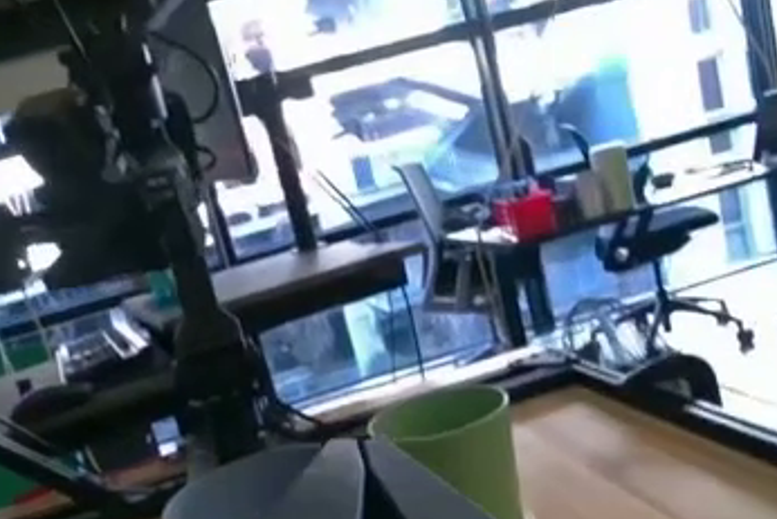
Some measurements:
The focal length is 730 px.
[request] Camera view: the green cup left or right of the gripper? Answer in JSON.
[reply] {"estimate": "right"}
[request] How far does the camera sit from the green cup? Report lengths in millimeters. Answer in JSON.
[reply] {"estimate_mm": 395}
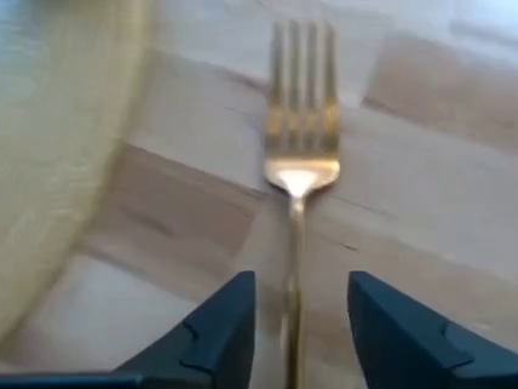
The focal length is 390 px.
[request] How far does the camera sit from the fork? Report lengths in millimeters. Answer in JSON.
[reply] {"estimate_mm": 133}
